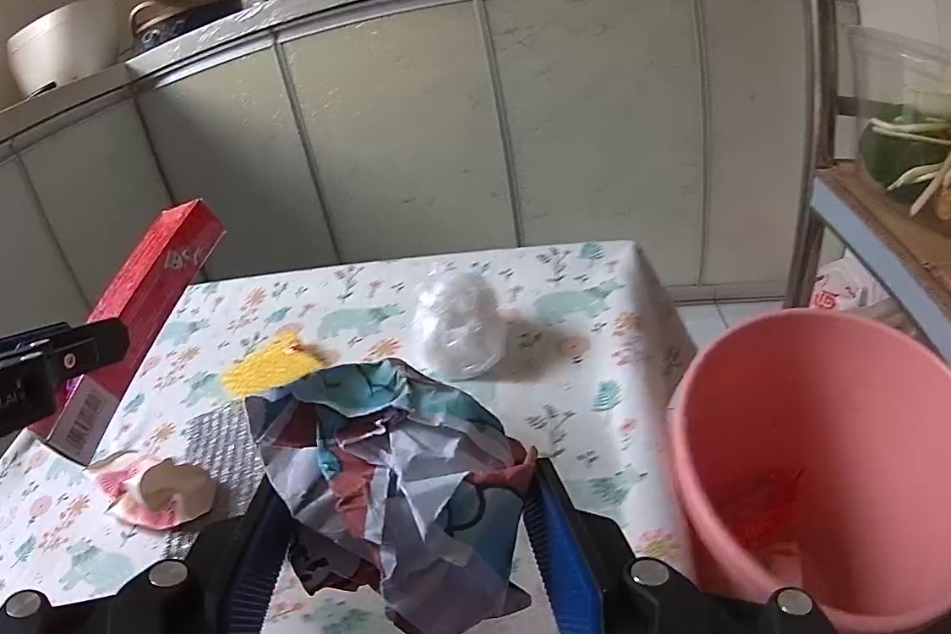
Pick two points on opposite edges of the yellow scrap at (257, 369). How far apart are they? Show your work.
Real span ~ 6.8 cm
Opposite edges: (222, 385), (307, 347)
Span in the image = sqrt((307 - 222)**2 + (385 - 347)**2) = 93 px
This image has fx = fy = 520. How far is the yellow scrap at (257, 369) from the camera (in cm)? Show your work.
Depth = focal length * real span / span in the image = 520 * 6.8 / 93 = 38.0 cm
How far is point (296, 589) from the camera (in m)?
0.226
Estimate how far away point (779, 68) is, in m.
0.682
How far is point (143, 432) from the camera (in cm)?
34.8
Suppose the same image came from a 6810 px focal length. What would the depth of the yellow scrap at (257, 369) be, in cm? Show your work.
Depth = focal length * real span / span in the image = 6810 * 6.8 / 93 = 497.9 cm
